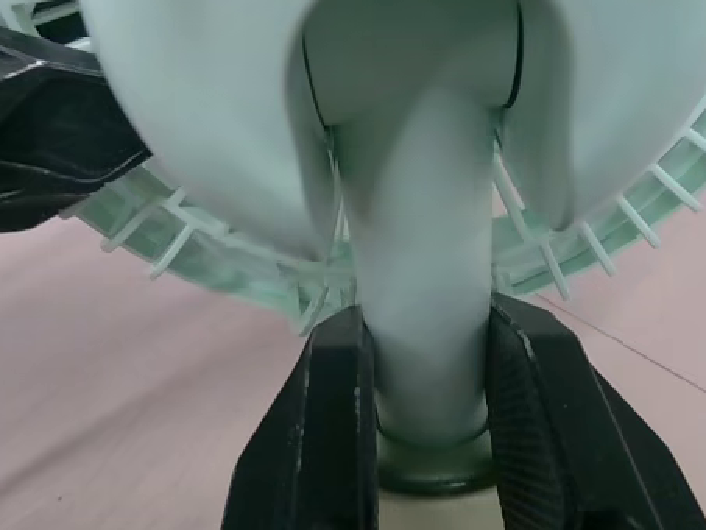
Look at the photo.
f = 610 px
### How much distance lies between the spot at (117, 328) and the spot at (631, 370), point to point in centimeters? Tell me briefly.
Close to 21.2 cm.

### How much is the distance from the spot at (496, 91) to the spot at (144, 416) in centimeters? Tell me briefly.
Around 21.0 cm.

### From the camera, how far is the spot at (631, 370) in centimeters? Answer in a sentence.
I'd estimate 22.4 cm.

